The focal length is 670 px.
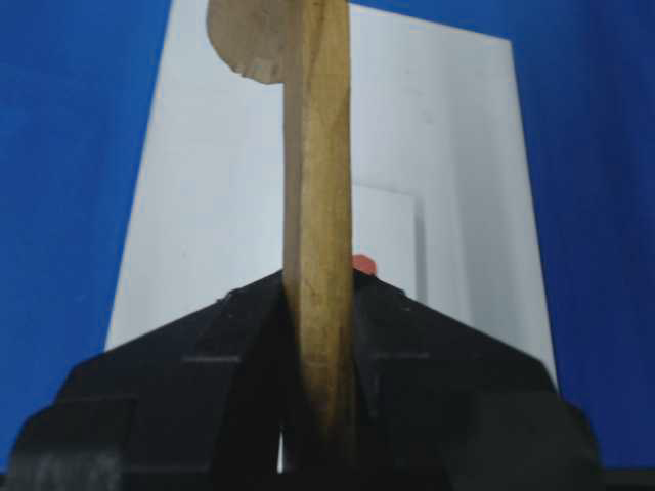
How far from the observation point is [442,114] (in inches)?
15.95

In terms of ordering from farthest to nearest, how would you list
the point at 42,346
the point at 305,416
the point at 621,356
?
the point at 621,356 → the point at 42,346 → the point at 305,416

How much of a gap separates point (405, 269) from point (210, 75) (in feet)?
0.51

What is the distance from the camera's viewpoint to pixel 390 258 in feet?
1.10

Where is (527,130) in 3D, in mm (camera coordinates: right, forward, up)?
(128, 417, 78)

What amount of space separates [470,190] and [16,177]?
0.24m

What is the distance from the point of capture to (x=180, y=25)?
1.262 feet

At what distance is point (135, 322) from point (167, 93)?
0.13 meters

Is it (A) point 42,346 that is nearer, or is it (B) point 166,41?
(A) point 42,346

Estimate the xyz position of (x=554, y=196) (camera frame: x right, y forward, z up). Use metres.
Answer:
(0.139, 0.401, 0.035)

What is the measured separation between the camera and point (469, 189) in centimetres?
38.8

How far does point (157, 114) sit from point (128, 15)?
70 millimetres

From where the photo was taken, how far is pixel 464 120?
1.337 feet

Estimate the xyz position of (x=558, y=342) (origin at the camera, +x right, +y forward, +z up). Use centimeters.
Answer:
(12.9, 36.4, -4.8)

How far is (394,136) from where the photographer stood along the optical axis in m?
0.39

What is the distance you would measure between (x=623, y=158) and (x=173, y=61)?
28.3 cm

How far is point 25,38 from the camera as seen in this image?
1.181ft

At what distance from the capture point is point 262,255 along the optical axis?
336 mm

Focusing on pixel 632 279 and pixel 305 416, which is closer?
pixel 305 416

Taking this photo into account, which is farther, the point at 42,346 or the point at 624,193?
the point at 624,193

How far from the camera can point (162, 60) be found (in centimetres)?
37.2

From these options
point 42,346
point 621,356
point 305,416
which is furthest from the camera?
point 621,356

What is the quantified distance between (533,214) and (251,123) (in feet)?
0.57
